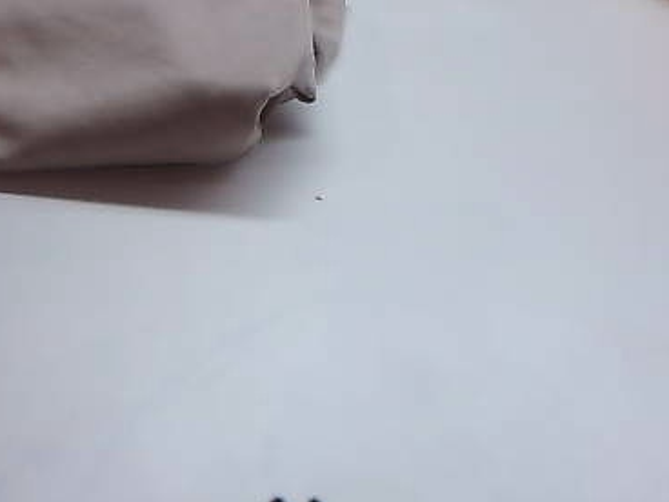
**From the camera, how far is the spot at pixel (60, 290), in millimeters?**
285 mm

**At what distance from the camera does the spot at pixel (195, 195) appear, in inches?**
13.0 in

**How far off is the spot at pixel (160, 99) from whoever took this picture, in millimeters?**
322 mm

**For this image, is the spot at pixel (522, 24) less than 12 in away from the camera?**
no

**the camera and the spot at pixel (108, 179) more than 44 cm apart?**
no

